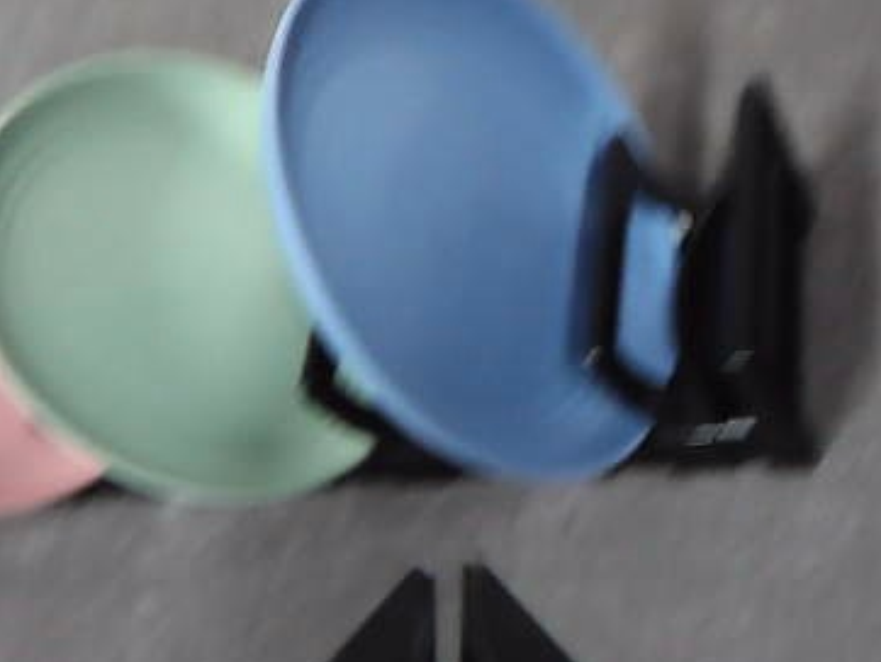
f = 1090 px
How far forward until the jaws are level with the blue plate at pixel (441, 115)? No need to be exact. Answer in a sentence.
Looking down the gripper's axis, the fingertips are behind the blue plate at pixel (441, 115) by 0.30 m.
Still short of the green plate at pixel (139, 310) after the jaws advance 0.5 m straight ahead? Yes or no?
No
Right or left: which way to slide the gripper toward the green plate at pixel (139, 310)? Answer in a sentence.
From the hand's current position, the green plate at pixel (139, 310) is to the left.
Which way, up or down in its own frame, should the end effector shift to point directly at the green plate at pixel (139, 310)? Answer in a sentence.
In the end effector's frame, the vertical direction toward the green plate at pixel (139, 310) is down.
